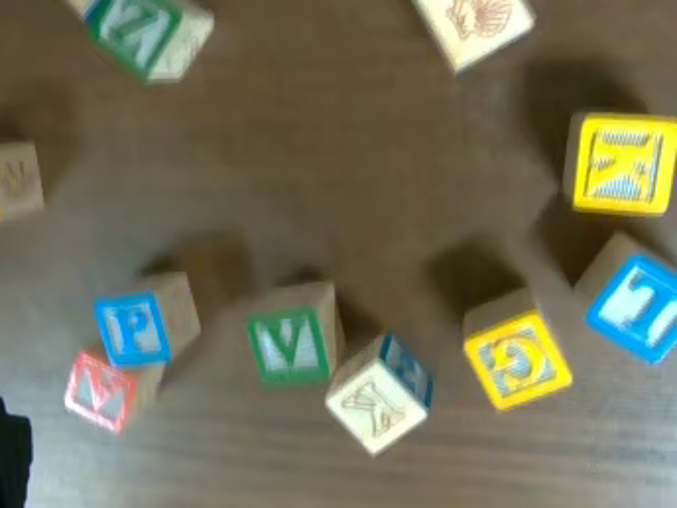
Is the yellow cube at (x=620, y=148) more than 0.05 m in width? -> no
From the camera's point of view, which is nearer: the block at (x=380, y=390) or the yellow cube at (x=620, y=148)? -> the yellow cube
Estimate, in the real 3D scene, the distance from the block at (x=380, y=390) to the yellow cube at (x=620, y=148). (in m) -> 0.126 m
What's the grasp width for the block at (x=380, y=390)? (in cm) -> 3.9 cm
